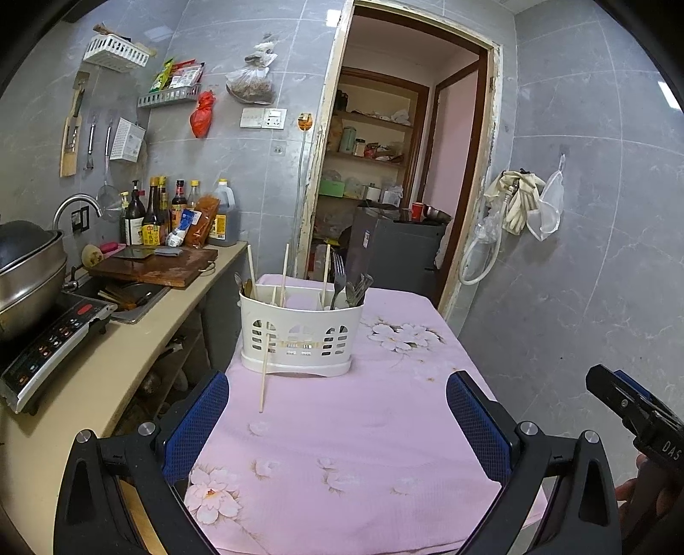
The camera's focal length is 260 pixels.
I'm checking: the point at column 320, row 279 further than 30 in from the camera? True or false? True.
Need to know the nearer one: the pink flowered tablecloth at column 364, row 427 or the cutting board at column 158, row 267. The pink flowered tablecloth.
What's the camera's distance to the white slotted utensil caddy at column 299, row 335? 14.8 in.
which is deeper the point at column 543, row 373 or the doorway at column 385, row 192 The doorway at column 385, row 192.
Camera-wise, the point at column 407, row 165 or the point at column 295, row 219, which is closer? The point at column 295, row 219.
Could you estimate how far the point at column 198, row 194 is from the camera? 34.9 in.
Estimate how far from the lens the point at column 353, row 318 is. 15.4 in.
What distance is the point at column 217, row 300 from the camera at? 43.0 in.
